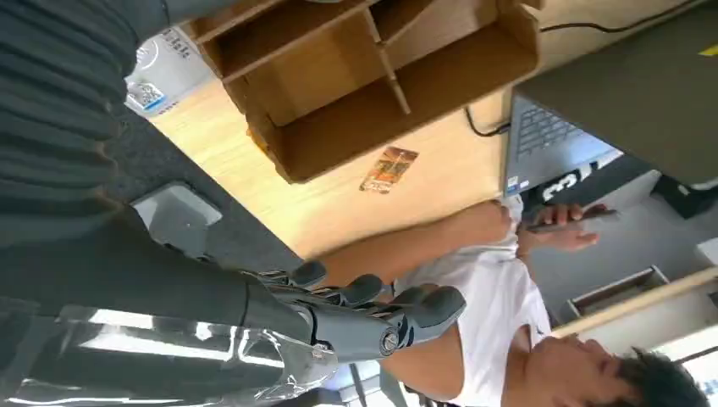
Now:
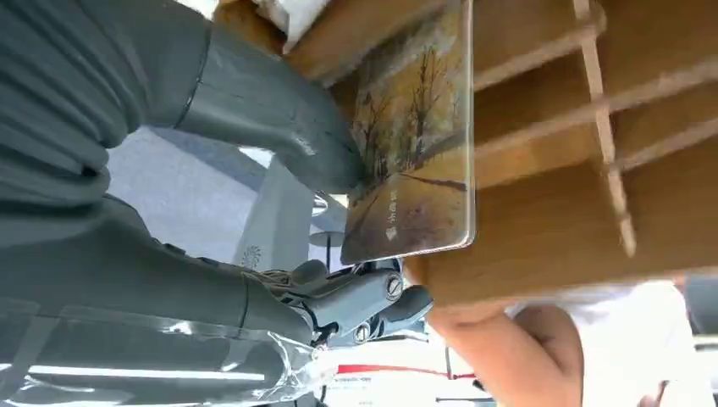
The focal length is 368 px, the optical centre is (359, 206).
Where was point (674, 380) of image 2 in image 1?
[523, 321]
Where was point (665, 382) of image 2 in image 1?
[518, 324]
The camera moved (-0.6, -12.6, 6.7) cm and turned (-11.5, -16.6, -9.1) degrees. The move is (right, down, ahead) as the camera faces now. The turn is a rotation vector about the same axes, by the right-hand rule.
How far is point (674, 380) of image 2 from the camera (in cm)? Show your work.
Match in image 1: (523, 321)
Lens distortion: small
Corrected for the turn = (523, 321) rotated by (11.5, 16.6, 9.1) degrees = (641, 294)
Parallax in y = 294 - 380 = -86 px
Pixels from centre = 294 - 206 = 88 px
Depth = (focal length * move down - pixels from centre * move ahead) / parallax = (368 * (-12.6) - 88 * 6.7) / (-86) = (-4636.8 - 589.6) / (-86) = -5226.4 / (-86) = 60.8 cm
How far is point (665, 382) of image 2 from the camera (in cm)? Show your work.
Match in image 1: (518, 324)
Lens distortion: small
Corrected for the turn = (518, 324) rotated by (11.5, 16.6, 9.1) degrees = (634, 295)
Parallax in y = 295 - 382 = -87 px
Pixels from centre = 295 - 206 = 89 px
Depth = (focal length * move down - pixels from centre * move ahead) / parallax = (368 * (-12.6) - 89 * 6.7) / (-87) = (-4636.8 - 596.3) / (-87) = -5233.1 / (-87) = 60.2 cm
